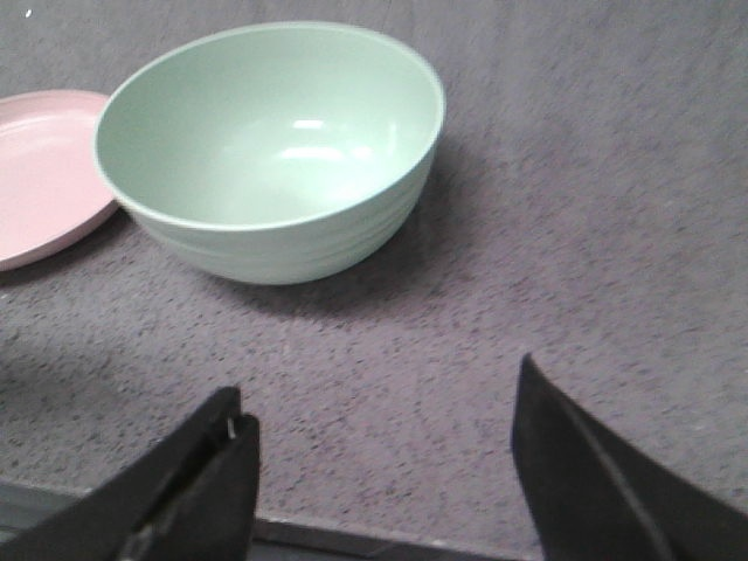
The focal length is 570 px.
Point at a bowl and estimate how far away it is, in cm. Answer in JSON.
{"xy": [265, 149], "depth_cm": 42.3}
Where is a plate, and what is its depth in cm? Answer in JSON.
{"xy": [55, 199], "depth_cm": 42.6}
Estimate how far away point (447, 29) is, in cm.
56.6
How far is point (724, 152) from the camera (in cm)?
42.2
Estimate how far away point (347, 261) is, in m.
0.32
